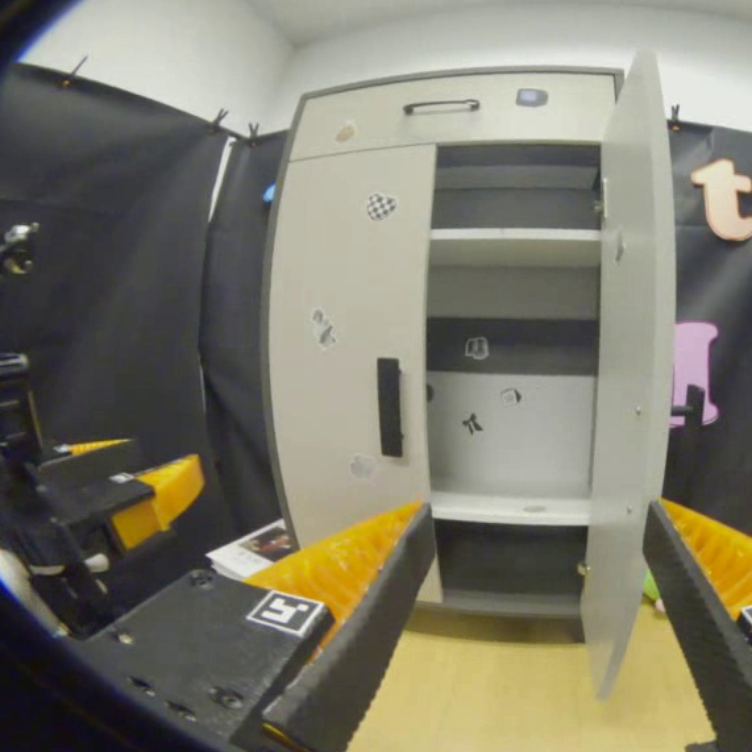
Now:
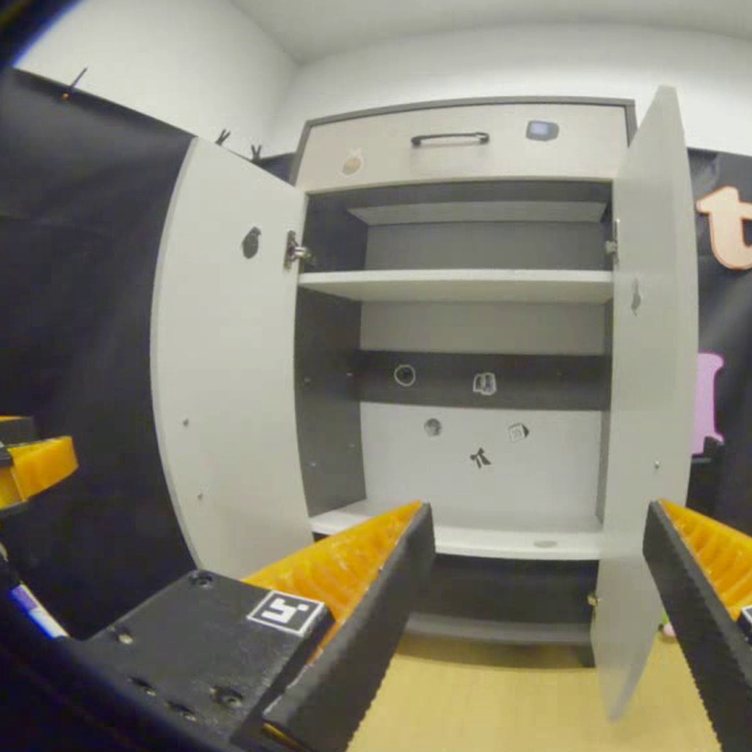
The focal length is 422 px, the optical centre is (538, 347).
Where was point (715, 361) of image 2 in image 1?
[710, 330]
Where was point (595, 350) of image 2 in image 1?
[587, 315]
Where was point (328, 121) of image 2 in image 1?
[323, 94]
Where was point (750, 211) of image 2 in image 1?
[744, 184]
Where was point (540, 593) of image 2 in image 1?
[530, 562]
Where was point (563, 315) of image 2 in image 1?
[555, 280]
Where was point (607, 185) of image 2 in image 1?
[595, 148]
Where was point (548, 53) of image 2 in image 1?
[544, 30]
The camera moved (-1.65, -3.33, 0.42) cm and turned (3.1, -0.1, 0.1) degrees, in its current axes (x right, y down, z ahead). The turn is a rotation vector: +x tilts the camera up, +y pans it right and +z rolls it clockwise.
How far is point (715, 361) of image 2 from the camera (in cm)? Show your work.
Match in image 1: (710, 330)
Lens distortion: too large to triangulate
Depth by eye: about 109.0 cm
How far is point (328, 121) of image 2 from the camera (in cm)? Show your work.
Match in image 1: (323, 94)
Lens distortion: too large to triangulate
Depth by eye: about 56.4 cm
